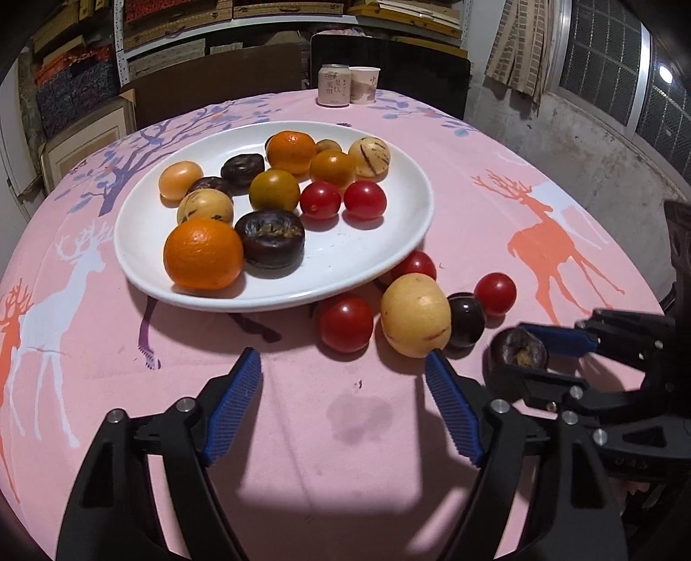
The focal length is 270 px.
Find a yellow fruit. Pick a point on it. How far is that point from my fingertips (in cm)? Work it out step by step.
Where the fingertips would meet: pixel (340, 353), depth ≈ 13.1 cm
Yellow fruit: pixel (414, 314), depth ≈ 11.3 cm
Ahead = object depth − fingertip depth = 11.3 − 13.1 = -1.8 cm
Right of the fingertips ≈ 3.2 cm
Down from the fingertips ≈ -2.1 cm
Total distance = √(ahead² + right² + down²) = √((-1.8)² + 3.2² + (-2.1)²) = 4.2 cm
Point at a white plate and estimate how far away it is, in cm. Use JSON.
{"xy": [345, 263], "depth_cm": 16.7}
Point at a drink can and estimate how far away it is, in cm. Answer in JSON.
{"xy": [332, 84], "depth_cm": 40.2}
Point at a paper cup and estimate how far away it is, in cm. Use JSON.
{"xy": [365, 84], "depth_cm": 42.9}
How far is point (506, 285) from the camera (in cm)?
14.4
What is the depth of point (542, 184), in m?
0.294
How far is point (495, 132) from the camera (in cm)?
124.8
